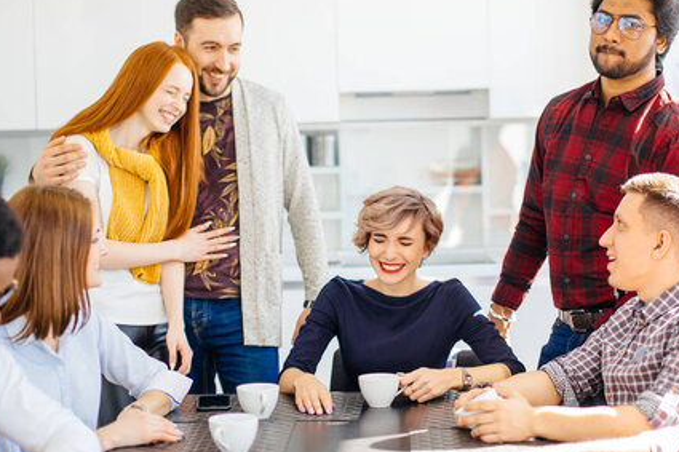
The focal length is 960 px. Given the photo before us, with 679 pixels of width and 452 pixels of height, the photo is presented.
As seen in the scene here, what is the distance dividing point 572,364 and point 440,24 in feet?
8.34

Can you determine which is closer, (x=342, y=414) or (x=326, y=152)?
(x=342, y=414)

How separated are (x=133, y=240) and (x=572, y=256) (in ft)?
3.55

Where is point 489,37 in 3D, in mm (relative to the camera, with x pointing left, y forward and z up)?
(-656, 4199, 823)

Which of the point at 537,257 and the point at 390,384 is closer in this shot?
the point at 390,384

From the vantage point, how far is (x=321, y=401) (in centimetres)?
185

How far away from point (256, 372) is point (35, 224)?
107 cm

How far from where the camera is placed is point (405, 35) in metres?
4.22

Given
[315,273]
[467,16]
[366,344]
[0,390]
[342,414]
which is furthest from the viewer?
[467,16]

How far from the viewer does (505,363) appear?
7.04 ft

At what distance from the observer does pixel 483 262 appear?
4.31 m

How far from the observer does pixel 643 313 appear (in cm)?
180

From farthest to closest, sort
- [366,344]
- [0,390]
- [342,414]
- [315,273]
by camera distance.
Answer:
1. [315,273]
2. [366,344]
3. [342,414]
4. [0,390]

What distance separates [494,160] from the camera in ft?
15.6

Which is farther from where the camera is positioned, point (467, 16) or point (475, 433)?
point (467, 16)

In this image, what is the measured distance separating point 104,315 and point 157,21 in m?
2.24

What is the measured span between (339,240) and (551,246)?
2374 millimetres

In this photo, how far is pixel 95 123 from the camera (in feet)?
7.57

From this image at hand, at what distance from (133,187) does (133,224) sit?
0.09 m

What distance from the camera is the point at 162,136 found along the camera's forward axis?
2.42 meters

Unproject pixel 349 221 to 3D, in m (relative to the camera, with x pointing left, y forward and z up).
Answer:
(-0.05, 4.76, 0.02)

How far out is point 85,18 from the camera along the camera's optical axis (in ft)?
14.0

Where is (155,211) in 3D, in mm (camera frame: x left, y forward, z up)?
(445, 2363, 35)
